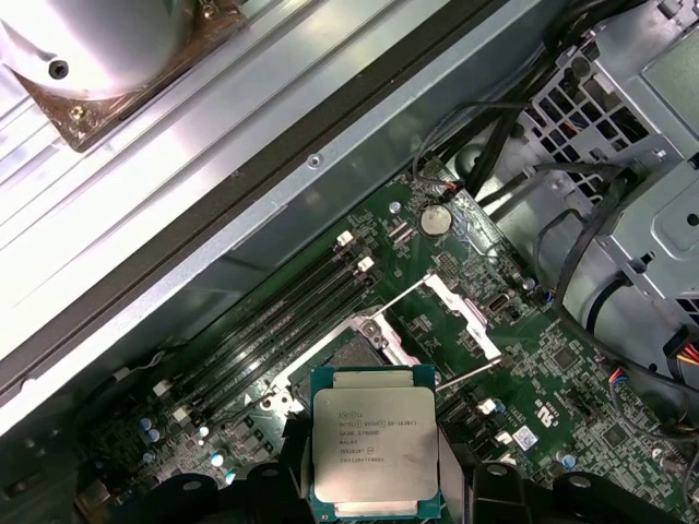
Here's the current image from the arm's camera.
The point at (599, 99) and the point at (533, 382): which is further from the camera? It's the point at (533, 382).
Distance of the point at (415, 437) from camera < 30cm? yes
Depth estimate for the point at (129, 366), please. 24.8cm, roughly.
For this image, determine the depth of the point at (466, 84). Around 20.2cm.
How far is the point at (370, 116) from me, looking through this camera? It's 13.9cm away.
From this vantage point, how far off is the point at (30, 63)? Roughly 26.9cm.
Next, the distance between the point at (466, 84) and the point at (370, 116). ~8.7cm
